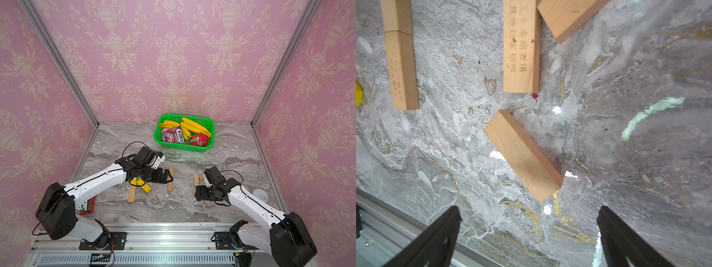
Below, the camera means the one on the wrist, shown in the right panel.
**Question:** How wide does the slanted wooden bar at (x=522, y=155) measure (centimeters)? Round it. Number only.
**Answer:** 3

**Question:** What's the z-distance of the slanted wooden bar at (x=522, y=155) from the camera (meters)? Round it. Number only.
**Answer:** 0.12

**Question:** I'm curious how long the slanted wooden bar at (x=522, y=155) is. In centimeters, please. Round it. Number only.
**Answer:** 7

